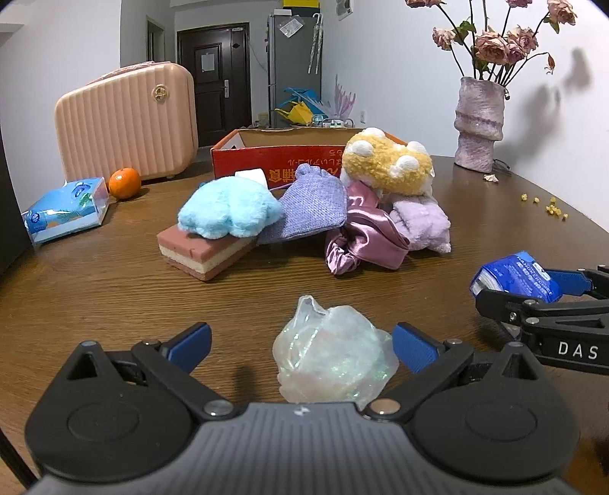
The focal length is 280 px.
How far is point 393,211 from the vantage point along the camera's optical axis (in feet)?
1.002

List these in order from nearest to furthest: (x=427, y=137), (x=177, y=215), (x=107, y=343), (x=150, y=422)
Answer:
(x=150, y=422), (x=107, y=343), (x=177, y=215), (x=427, y=137)

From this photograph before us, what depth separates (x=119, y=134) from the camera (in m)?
0.427

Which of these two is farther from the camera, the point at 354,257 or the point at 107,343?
the point at 354,257

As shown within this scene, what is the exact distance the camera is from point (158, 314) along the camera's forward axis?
210mm

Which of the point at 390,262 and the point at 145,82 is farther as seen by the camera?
the point at 145,82

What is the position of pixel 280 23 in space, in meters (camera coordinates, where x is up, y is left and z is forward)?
(2.383, 0.235, 2.210)

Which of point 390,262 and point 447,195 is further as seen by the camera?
point 447,195

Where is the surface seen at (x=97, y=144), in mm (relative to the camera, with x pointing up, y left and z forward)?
(217, 405, 421)

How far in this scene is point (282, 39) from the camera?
2.324 m

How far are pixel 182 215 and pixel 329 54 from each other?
9.148 ft

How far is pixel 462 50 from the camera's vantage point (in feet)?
2.422

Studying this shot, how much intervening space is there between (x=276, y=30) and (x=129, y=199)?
9.380 feet

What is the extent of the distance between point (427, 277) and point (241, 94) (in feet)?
15.627

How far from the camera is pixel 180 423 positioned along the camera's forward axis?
0.050 meters

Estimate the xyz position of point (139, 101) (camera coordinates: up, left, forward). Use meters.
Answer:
(0.284, 0.303, 0.405)

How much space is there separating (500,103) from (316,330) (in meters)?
0.718

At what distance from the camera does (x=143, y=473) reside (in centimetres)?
3.4

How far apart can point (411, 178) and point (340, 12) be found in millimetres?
2432

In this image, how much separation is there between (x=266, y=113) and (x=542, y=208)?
456.3 cm

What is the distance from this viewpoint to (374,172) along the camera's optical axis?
0.285 meters

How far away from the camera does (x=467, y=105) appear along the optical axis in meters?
0.538

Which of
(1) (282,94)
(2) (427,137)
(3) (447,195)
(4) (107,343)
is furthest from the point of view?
(1) (282,94)
